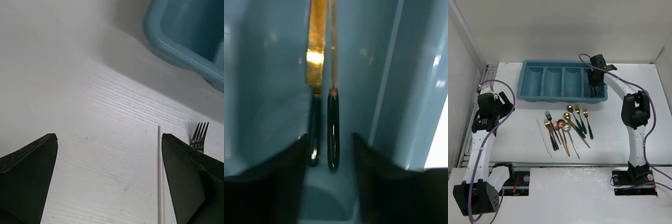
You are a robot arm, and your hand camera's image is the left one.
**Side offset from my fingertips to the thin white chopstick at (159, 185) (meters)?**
0.073 meters right

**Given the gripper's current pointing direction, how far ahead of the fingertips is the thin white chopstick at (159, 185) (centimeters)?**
Around 5.0 centimeters

